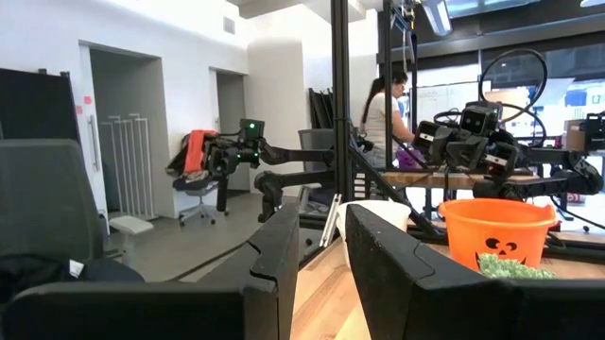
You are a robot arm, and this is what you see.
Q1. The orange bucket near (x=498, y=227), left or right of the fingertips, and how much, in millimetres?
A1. right 277

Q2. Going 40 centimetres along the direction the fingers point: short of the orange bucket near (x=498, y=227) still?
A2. Nope.

